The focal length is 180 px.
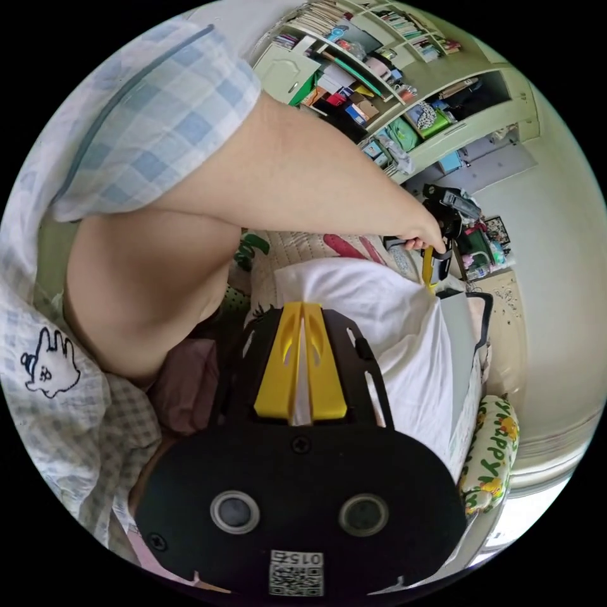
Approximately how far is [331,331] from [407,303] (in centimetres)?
24.4

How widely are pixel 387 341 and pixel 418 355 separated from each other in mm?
68

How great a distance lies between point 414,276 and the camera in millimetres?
351

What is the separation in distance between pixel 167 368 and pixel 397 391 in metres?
0.419

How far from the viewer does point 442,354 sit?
1.000 feet

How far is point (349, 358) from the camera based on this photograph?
7.9cm

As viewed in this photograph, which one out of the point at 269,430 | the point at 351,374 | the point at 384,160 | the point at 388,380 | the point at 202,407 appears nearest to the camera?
the point at 269,430

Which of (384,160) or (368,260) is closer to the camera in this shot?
(368,260)

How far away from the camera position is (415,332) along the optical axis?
237mm

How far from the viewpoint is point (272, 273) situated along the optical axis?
8.25 inches

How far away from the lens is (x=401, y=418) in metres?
0.180

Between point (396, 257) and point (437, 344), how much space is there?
192 mm

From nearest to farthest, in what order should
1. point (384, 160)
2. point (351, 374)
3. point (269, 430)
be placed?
1. point (269, 430)
2. point (351, 374)
3. point (384, 160)

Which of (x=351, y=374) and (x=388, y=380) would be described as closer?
(x=351, y=374)

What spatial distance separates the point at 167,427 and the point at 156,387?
0.280ft

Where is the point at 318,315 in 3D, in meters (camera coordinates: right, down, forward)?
(0.009, 0.005, 0.107)

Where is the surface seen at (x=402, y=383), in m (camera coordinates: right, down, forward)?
(0.121, 0.093, 0.186)

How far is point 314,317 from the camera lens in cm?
10.6

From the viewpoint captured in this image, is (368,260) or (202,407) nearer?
(368,260)

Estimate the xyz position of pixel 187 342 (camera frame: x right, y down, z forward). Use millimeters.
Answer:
(-271, 82, 360)

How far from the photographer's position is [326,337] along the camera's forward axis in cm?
9.1

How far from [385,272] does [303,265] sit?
0.428ft

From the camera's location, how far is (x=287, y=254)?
0.673 ft
